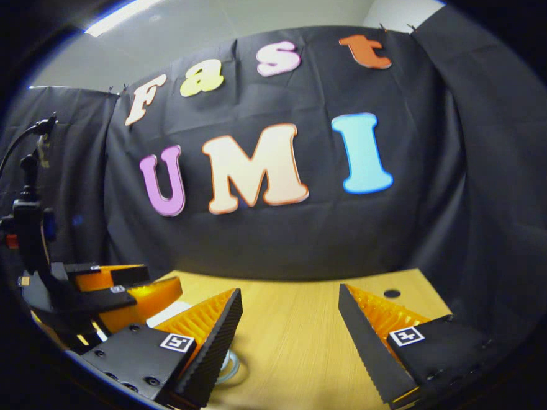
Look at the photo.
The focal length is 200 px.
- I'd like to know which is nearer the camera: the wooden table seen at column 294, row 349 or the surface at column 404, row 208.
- It looks like the wooden table seen at column 294, row 349 is nearer.
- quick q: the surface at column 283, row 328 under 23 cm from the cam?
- No.
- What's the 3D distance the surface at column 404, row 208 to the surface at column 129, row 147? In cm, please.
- Straight line: 134.9 cm.
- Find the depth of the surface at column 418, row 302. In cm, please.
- The depth is 41.7 cm.
